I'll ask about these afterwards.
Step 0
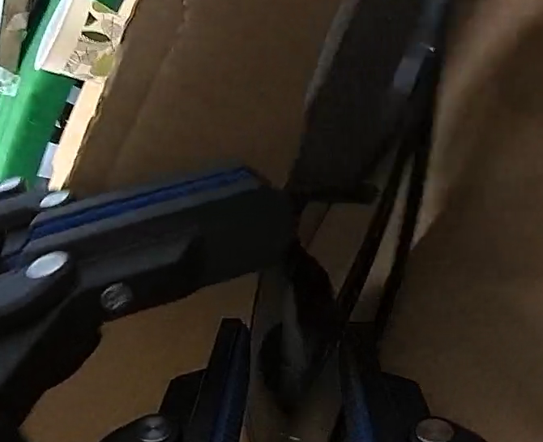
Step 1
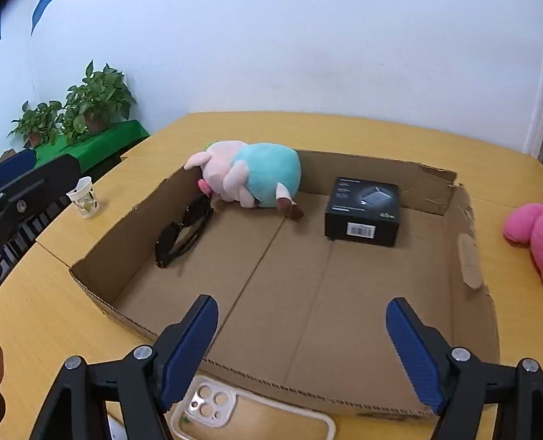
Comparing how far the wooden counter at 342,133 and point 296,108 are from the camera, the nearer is the wooden counter at 342,133.
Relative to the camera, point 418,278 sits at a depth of 299 millimeters.
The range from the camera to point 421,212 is 398 millimeters.
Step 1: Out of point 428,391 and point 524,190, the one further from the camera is point 524,190.
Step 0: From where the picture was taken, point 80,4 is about 318 millimeters away.
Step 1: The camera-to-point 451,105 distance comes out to 648 millimeters.
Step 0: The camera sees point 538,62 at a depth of 117 millimeters.
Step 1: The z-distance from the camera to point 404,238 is 357 millimeters.
